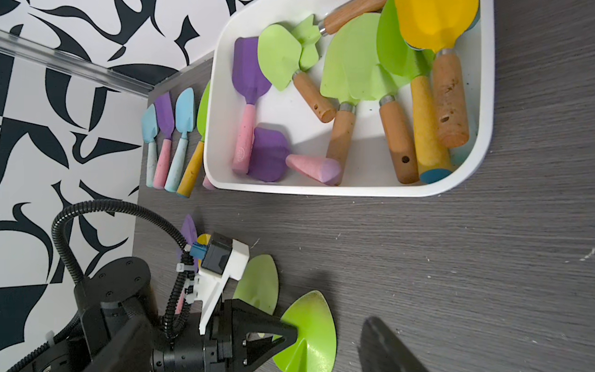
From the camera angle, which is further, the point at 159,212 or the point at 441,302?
the point at 159,212

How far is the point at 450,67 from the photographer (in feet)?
0.894

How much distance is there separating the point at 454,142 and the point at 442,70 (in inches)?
2.42

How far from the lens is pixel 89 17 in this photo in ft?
1.716

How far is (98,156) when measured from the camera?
724 millimetres

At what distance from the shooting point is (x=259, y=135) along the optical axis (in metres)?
0.456

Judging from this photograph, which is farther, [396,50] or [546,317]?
[396,50]

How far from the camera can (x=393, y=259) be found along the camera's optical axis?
341 mm

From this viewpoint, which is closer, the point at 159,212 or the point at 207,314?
the point at 207,314

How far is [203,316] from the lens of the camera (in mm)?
321

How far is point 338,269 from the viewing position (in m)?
0.378

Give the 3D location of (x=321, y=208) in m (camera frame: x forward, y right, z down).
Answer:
(0.400, 0.026, 0.025)

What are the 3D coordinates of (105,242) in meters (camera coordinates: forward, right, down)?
(0.740, -0.482, 0.132)

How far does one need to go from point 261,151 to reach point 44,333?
0.634m

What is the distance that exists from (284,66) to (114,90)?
0.572 meters

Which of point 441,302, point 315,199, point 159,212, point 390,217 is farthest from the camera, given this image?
point 159,212

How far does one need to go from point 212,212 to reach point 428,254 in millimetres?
357

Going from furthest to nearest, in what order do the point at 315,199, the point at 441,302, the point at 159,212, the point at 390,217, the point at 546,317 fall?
the point at 159,212 → the point at 315,199 → the point at 390,217 → the point at 441,302 → the point at 546,317

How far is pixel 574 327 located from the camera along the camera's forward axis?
0.848 feet

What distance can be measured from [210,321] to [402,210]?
0.744 ft

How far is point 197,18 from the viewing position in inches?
21.32

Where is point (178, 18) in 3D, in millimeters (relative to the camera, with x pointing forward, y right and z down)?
(540, -227, -295)
